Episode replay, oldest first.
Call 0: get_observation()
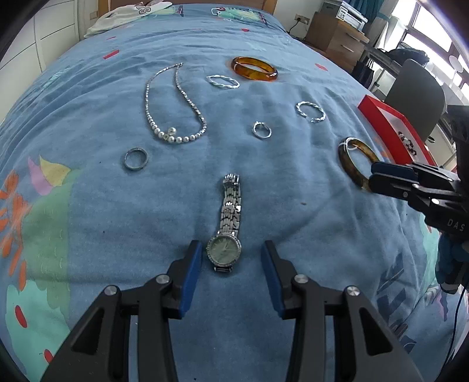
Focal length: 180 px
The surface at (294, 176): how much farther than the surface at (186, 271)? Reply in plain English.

The distance from the camera to the surface at (294, 176) exceeds that to the surface at (186, 271) by 62 mm.

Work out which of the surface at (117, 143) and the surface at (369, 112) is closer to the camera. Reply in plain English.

The surface at (117, 143) and the surface at (369, 112) differ in depth, and the closer of them is the surface at (117, 143).

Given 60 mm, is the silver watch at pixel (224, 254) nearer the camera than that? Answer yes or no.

no

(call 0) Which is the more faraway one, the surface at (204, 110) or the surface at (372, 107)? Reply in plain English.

Of the surface at (204, 110) and the surface at (372, 107), the one farther from the camera is the surface at (372, 107).

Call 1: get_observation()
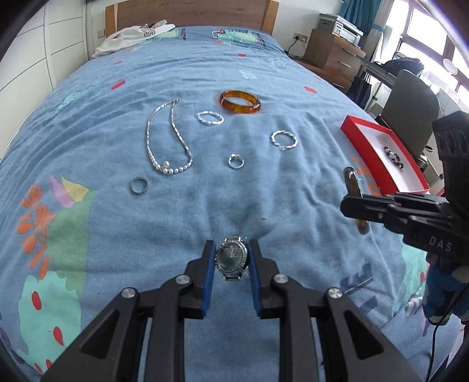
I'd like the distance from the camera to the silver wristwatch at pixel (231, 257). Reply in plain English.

The photo places the silver wristwatch at pixel (231, 257) at a depth of 113 mm.

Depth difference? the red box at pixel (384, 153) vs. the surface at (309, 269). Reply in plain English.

The depth offset of the red box at pixel (384, 153) relative to the surface at (309, 269) is 162 mm.

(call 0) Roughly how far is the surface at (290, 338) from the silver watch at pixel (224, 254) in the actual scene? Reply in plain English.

Straight-line distance, the surface at (290, 338) to the silver watch at pixel (224, 254): 75 mm.

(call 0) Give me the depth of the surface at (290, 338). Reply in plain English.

The distance between the lens and the surface at (290, 338) is 88 mm.

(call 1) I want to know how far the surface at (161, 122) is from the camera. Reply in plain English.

Along the camera's viewing axis, the surface at (161, 122) is 239 mm out.

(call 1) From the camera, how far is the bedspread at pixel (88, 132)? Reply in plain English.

The distance between the camera and the bedspread at pixel (88, 132) comes out to 208 mm.

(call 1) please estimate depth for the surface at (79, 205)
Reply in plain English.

Measured from the camera, the surface at (79, 205) is 154 mm away.

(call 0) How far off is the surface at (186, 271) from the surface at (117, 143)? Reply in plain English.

In the real scene, the surface at (117, 143) and the surface at (186, 271) are separated by 125 mm, point to point.

